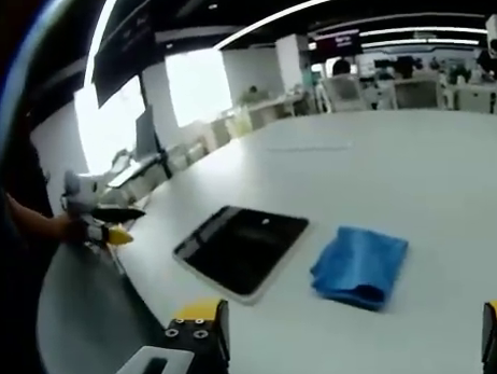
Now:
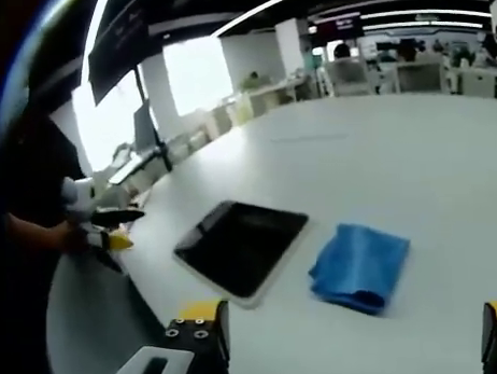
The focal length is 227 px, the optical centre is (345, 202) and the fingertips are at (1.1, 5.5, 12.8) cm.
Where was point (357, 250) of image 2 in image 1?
[357, 250]
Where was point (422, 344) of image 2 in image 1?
[422, 339]
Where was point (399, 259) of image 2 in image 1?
[398, 259]
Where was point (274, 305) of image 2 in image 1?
[275, 302]
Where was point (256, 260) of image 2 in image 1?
[256, 260]
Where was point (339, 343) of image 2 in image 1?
[340, 338]
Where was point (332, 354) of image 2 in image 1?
[333, 349]
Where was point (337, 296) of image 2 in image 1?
[337, 293]
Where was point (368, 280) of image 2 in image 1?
[369, 275]
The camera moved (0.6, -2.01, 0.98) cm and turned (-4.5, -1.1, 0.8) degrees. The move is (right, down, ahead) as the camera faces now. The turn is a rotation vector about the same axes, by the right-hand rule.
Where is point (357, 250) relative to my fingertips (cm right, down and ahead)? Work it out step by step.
Same point in image 1: (357, 250)
Lens distortion: small
With the camera's turn undone = (357, 250) rotated by (4.5, 1.1, -0.8) degrees = (362, 231)
Disparity in y = 231 - 250 = -19 px
Pixels from centre = 231 - 202 = 29 px
Depth = (focal length · move down - pixels from centre · move ahead) / disparity = (227 · (-2.01) - 29 · 0.98) / (-19) = (-456.27 - 28.42) / (-19) = -484.69 / (-19) = 25.5 cm
Right of the camera = (x - centre x) · depth / focal length = (357 - 345) · 25.5 / 227 = 1.3 cm
Down from the camera = (y - centre y) · depth / focal length = (250 - 202) · 25.5 / 227 = 5.4 cm
Offset = (right, down, depth) - fingertips = (1.3, 5.4, 25.5) - (1.1, 5.5, 12.8) = (0.2, -0.1, 12.7) cm
Between the fingers? no
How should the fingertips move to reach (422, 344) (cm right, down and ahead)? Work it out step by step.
Same point in image 1: (422, 339)
Lens distortion: too large to triangulate
Depth by eye ≈ 16.7 cm
Right of the camera ≈ 6.8 cm
Down from the camera ≈ 12.7 cm
Offset = (right, down, depth) - fingertips = (6.8, 12.7, 16.7) - (1.1, 5.5, 12.8) = (5.7, 7.2, 3.9) cm
Between the fingers? no
